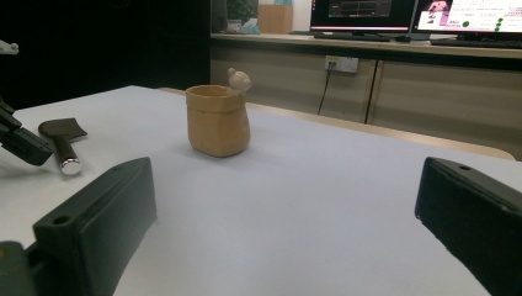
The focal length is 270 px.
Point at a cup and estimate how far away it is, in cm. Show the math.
Location: (218, 120)
Endpoints: (187, 113), (246, 113)
Size in pixels = 246 - 187 = 59 px
Real size ≈ 7.5 cm
Distance from the camera = focal length · real size / size in pixels = 270 · 7.5 / 59 = 34.3 cm
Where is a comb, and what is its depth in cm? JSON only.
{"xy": [63, 144], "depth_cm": 32.7}
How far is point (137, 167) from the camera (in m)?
0.08
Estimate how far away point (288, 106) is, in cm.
166.0
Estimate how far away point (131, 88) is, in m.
0.68
